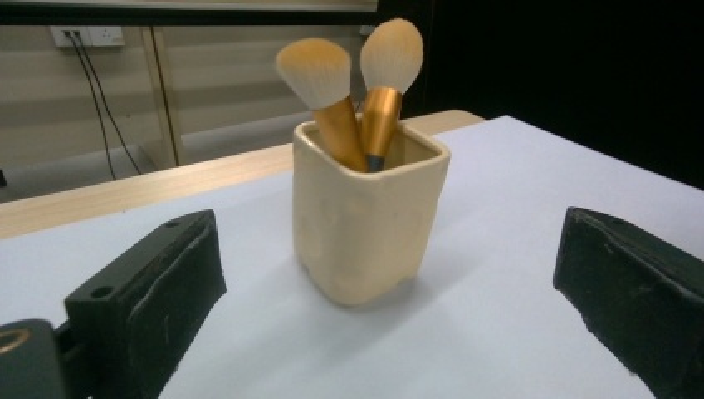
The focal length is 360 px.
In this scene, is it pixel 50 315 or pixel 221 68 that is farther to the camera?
pixel 221 68

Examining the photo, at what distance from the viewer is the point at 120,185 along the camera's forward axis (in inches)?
15.12

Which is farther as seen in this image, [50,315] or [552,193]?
[552,193]

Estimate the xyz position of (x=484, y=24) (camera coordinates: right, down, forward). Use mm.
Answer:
(416, -555, 1133)

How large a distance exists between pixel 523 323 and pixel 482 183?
0.654 ft

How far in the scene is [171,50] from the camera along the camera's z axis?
123.0 cm

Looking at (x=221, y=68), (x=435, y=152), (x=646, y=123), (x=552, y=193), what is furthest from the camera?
(x=221, y=68)

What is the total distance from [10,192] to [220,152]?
742mm

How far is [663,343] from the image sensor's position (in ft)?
0.210

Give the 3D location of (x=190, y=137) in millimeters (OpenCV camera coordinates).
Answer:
(-709, -273, 1568)

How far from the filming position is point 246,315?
0.783ft

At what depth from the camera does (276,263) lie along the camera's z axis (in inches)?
11.05

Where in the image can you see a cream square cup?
(366, 225)

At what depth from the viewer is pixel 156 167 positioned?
4.910 feet

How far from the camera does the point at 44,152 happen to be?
1120 mm

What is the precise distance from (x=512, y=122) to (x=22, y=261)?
0.646m

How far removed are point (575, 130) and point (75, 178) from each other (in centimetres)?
168.1

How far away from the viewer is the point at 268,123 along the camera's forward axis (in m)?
1.836
